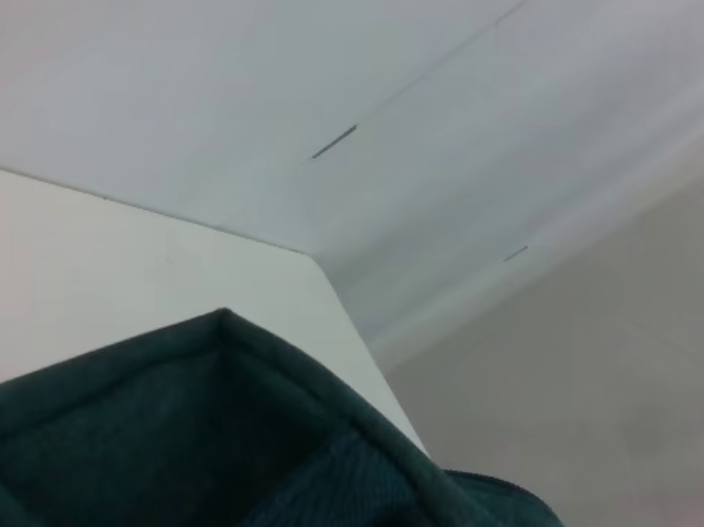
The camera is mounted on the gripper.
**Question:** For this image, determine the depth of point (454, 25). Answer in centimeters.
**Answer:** Close to 64.9cm.

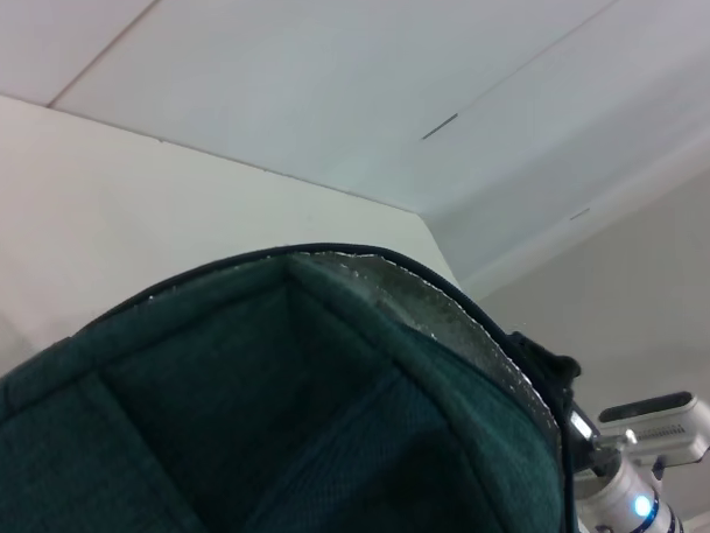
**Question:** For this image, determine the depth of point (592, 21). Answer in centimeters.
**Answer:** Close to 64.6cm.

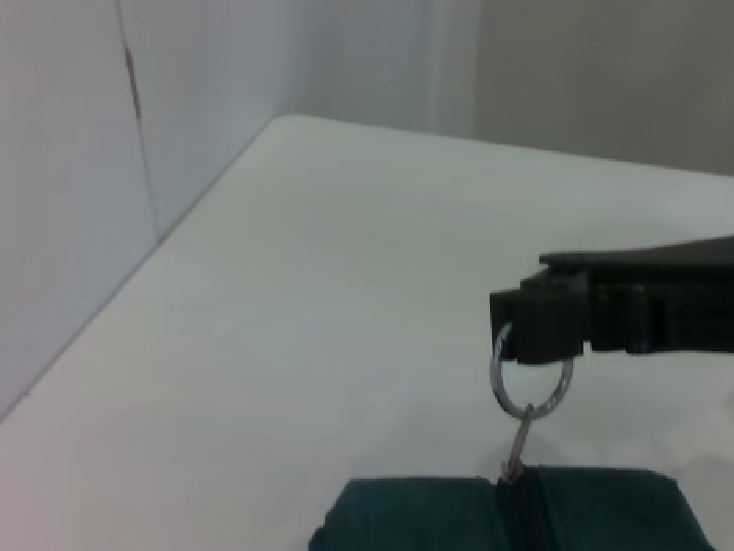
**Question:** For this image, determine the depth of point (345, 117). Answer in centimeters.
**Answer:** Close to 98.3cm.

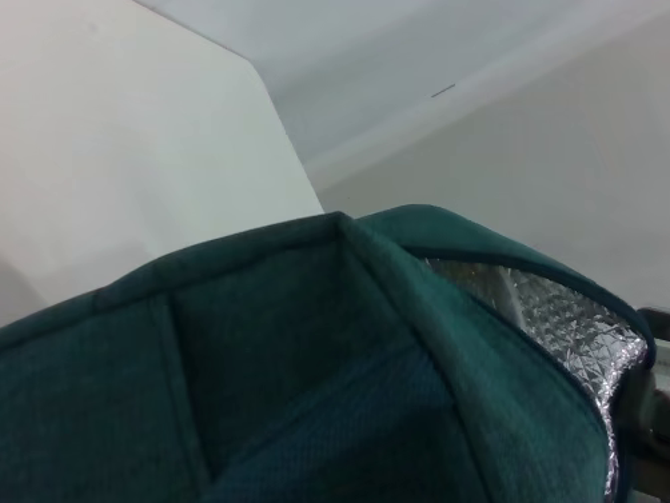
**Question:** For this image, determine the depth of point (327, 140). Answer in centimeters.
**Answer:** Close to 123.7cm.

